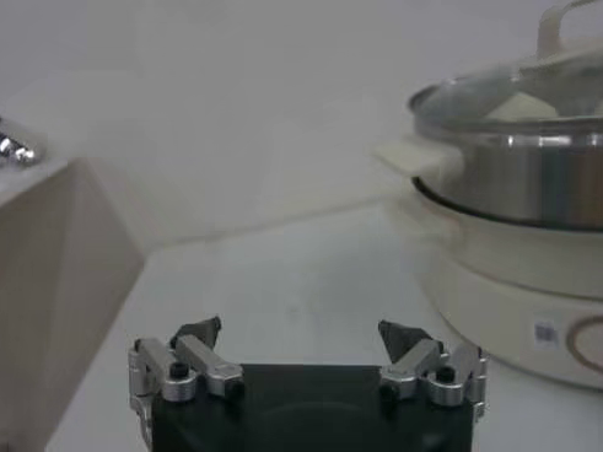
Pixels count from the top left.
For this image, determine the depth of the spot at pixel (23, 351). Reply in plain English.
Answer:
The depth is 80.8 cm.
depth of the spot at pixel (91, 219)
Reply in plain English.
Answer:
70.3 cm.
The spot at pixel (150, 249) is how far from the camera? Reply in plain English.
Answer:
Close to 73.6 cm.
Which is the more faraway one, the spot at pixel (27, 317) or the spot at pixel (556, 200)? Reply in plain English.
Answer:
It's the spot at pixel (27, 317).
Tell me the distance from the viewpoint to the spot at pixel (373, 192). Reply in plain English.
Answer:
The camera is 71.8 cm from the spot at pixel (373, 192).
